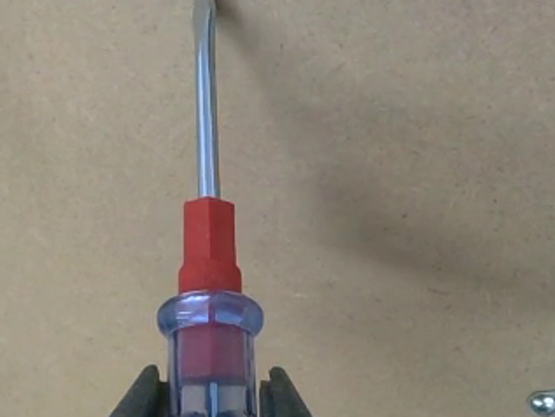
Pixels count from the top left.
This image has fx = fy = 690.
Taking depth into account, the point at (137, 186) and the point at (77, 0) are 53mm apart.
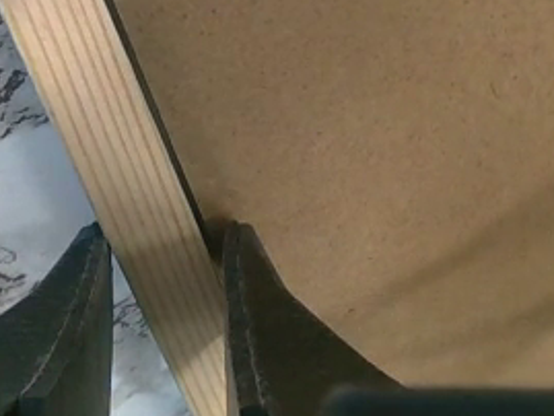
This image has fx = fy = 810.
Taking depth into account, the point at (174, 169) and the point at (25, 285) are 41mm apart.
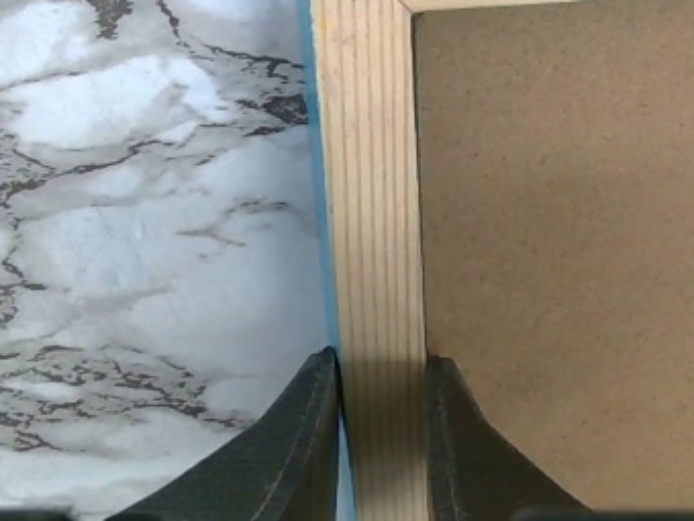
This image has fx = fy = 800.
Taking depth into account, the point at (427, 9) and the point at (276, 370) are 74mm apart.
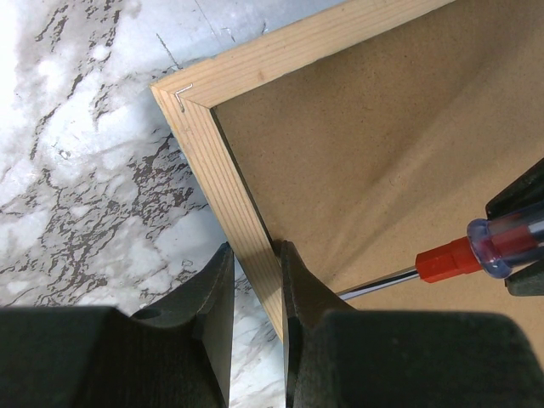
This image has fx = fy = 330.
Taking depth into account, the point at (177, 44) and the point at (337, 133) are 71mm apart.
